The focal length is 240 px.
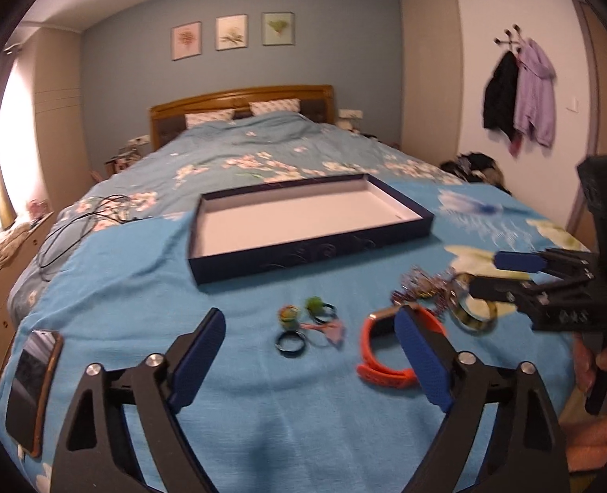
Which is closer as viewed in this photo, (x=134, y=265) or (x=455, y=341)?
(x=455, y=341)

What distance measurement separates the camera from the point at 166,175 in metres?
0.875

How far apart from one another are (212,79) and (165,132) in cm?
67.8

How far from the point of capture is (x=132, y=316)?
0.609 ft

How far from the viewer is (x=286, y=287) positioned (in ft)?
0.743

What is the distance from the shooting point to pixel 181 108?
5.897ft

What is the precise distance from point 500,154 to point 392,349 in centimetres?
189.9

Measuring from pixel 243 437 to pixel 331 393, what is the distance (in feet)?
0.212

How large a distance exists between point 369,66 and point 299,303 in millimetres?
2709

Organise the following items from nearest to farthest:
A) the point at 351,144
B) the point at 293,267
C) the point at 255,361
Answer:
the point at 255,361
the point at 293,267
the point at 351,144

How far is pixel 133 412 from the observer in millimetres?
108

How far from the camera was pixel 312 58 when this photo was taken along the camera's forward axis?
1851 millimetres

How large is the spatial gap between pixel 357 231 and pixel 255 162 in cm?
67.9

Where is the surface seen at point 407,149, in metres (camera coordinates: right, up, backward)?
(1.172, 1.095, -2.402)

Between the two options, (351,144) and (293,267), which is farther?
(351,144)

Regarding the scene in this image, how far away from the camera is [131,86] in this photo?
5.118ft

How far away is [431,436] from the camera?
10.0 centimetres

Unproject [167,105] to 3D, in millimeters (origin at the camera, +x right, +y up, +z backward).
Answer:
(-1312, 1342, -1763)

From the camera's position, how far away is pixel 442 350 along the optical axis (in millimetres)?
71

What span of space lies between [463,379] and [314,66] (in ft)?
8.484

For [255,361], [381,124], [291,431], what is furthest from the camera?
[381,124]

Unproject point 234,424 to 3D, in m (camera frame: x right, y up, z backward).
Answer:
(-0.043, -0.110, -0.116)

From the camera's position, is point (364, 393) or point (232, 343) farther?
point (232, 343)
